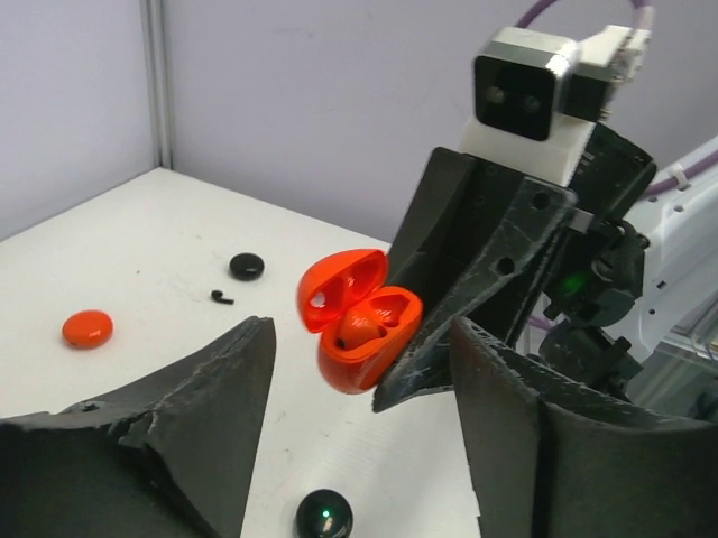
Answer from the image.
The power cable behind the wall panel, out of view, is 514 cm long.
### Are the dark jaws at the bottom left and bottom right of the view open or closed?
Open, with a wide gap

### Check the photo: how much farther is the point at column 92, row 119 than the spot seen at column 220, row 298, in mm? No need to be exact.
116

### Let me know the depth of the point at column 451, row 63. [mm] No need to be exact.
642

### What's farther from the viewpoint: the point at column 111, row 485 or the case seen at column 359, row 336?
case seen at column 359, row 336

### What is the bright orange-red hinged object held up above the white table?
It is a small rounded case with its lid flipped up.

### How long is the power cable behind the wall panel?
The power cable is 514 cm long.

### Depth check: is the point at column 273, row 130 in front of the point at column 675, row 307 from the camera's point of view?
No

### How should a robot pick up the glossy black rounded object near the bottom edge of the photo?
Grip it gently but securely around its sides, since its smooth, rounded surface could slip.

